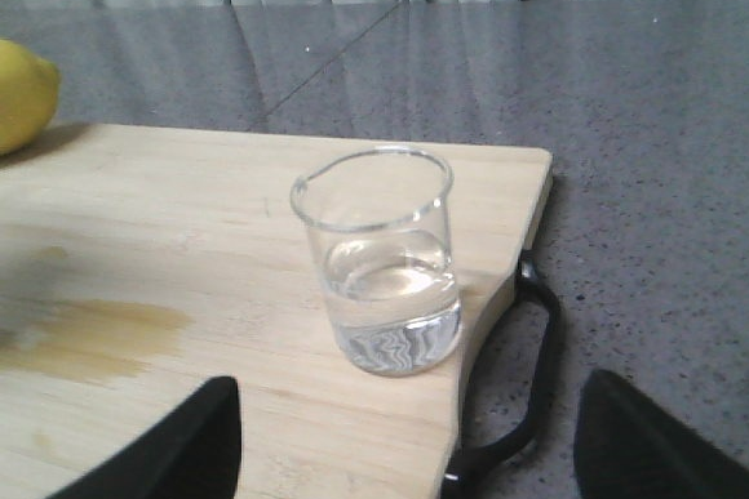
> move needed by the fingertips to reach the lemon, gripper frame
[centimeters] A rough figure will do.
left 22 cm, up 3 cm, forward 28 cm
